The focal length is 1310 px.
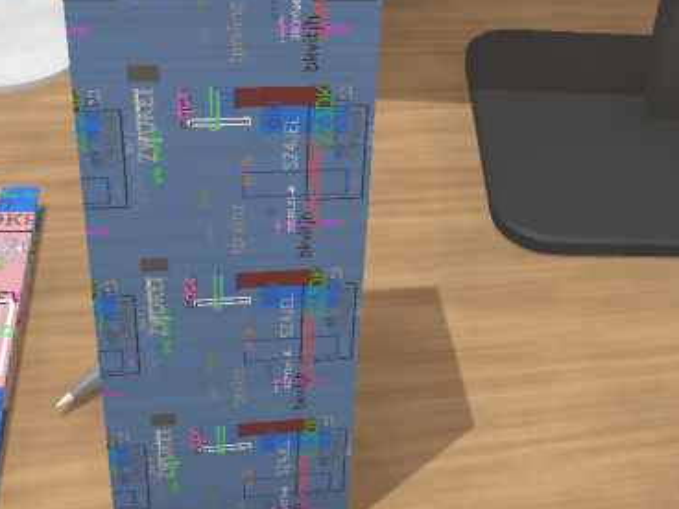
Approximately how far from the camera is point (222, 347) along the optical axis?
1.209 feet

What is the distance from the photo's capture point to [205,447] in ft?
1.292

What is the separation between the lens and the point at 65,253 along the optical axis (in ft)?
1.723

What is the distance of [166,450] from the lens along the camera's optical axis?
1.288 feet

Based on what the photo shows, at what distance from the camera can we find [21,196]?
533 mm

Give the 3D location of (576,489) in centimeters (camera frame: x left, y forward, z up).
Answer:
(-8.0, 44.1, -8.0)

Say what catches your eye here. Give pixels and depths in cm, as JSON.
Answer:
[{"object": "box", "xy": [224, 170], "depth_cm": 32.9}]

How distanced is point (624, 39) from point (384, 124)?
5.66 inches

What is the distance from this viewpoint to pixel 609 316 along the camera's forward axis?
1.667 feet

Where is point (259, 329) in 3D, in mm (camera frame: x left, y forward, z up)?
(22, 366, -20)

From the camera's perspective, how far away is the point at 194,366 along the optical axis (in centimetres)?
37.2

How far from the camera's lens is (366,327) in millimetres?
499
